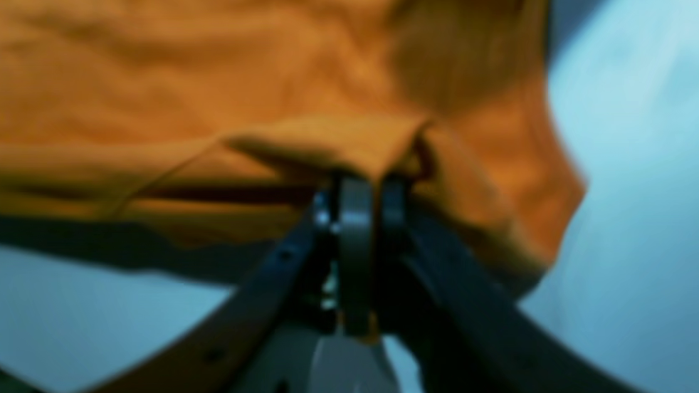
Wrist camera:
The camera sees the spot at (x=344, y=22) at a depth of 7.2 inches.
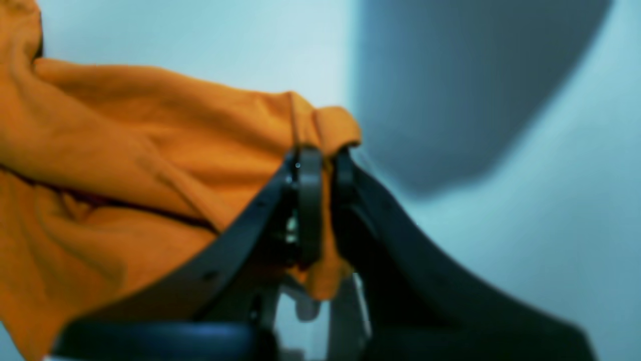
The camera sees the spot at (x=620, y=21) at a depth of 4.7 inches.
